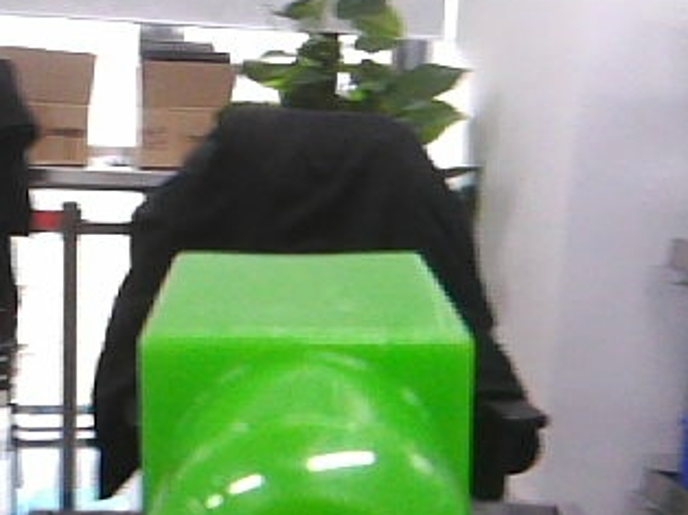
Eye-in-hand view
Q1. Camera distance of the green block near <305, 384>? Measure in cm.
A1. 9.7 centimeters

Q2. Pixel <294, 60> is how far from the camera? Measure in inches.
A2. 104.0 inches

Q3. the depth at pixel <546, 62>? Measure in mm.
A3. 2453 millimeters

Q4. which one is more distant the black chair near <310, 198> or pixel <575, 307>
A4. pixel <575, 307>

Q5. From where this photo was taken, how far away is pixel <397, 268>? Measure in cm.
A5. 12.8 centimeters

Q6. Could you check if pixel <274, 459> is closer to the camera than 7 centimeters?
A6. no

